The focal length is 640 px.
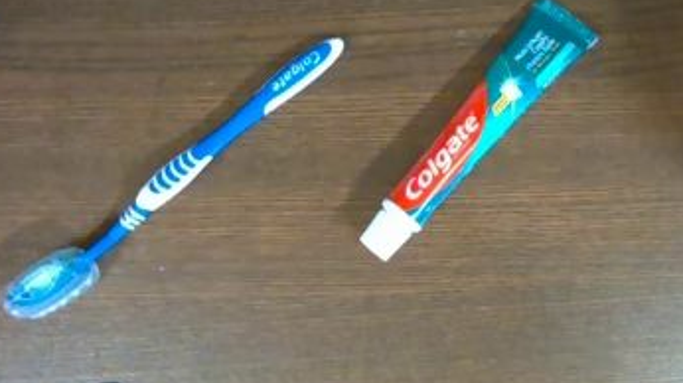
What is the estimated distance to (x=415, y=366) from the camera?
0.998 feet

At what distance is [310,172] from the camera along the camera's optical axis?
12.14 inches

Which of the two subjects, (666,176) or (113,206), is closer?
(666,176)

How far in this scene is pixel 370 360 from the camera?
0.306m

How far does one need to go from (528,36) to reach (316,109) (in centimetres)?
10.5

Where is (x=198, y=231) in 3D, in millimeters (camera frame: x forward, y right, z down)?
(314, -65, 19)

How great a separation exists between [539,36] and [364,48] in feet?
0.272

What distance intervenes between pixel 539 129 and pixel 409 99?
64mm

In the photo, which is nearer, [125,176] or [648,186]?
[648,186]

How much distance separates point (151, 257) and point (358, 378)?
11.2 centimetres

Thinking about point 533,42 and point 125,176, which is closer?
point 533,42

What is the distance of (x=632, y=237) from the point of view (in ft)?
0.962

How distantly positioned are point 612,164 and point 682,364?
10.4 centimetres

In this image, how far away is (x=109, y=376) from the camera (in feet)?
1.045

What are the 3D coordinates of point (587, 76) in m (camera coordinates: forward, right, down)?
(0.295, 0.118, -0.056)

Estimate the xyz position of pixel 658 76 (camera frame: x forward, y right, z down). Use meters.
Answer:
(0.292, 0.154, -0.057)

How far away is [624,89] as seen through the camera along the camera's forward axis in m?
0.293

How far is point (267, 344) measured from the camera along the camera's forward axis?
311mm

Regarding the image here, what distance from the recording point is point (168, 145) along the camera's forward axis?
0.315 meters

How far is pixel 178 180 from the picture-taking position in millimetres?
305

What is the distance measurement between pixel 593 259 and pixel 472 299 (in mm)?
62
